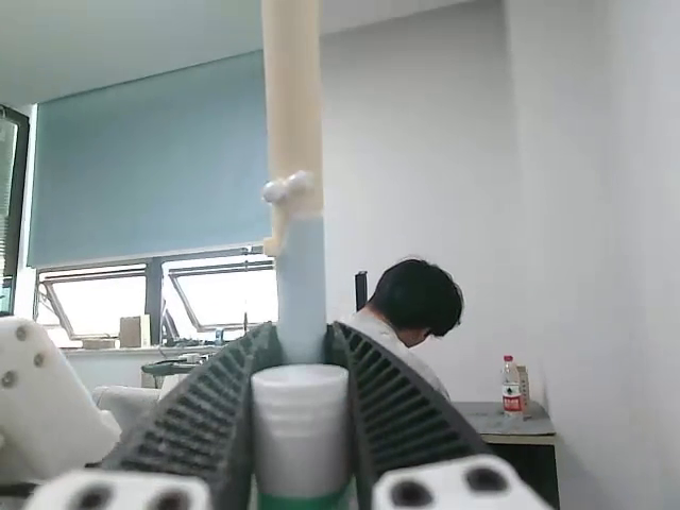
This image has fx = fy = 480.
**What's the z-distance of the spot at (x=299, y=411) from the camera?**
Approximately 3.8in.

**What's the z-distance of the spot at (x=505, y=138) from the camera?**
Approximately 70.7in.

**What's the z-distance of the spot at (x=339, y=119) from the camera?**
Approximately 80.3in.

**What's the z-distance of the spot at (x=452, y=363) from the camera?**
Approximately 69.2in.

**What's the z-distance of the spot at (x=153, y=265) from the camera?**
Approximately 91.3in.

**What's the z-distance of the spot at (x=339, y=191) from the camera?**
Approximately 78.9in.

